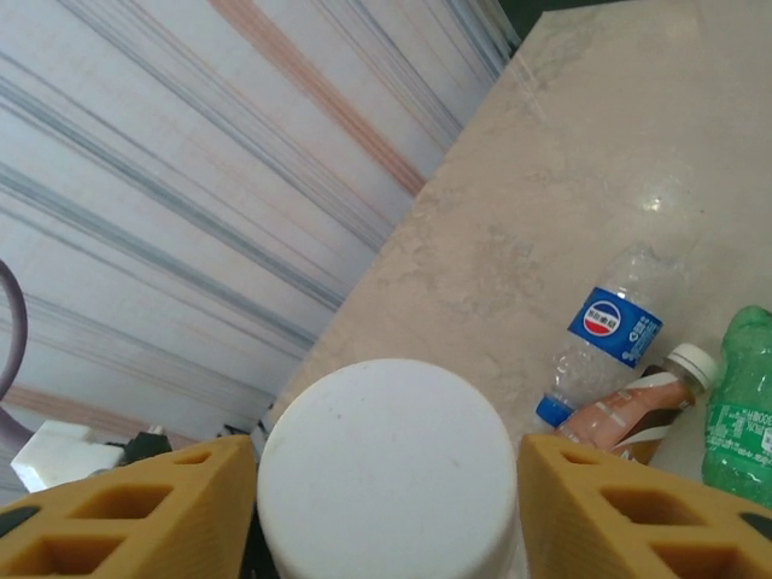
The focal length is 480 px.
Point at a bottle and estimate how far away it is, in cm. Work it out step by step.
Pixel: (386, 472)
Edges: (259, 468), (515, 468)
Size in the image = 515 - 259 = 256 px
Actual size ≈ 4.4 cm
Distance = focal length * actual size / size in the image = 480 * 4.4 / 256 = 8.2 cm
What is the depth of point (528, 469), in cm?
8.5
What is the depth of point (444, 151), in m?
0.756
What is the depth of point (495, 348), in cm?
47.5
